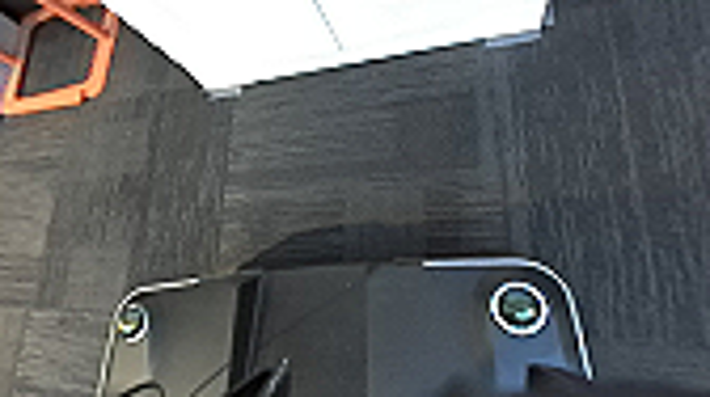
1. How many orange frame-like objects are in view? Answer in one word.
One
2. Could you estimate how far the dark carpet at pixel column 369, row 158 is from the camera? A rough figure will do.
Looks like 81 cm.
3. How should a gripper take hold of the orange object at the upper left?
Close the jaws around one of the bars of its open frame.
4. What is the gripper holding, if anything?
Nothing that can be seen
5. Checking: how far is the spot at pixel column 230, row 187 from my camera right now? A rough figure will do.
90 cm from the camera.
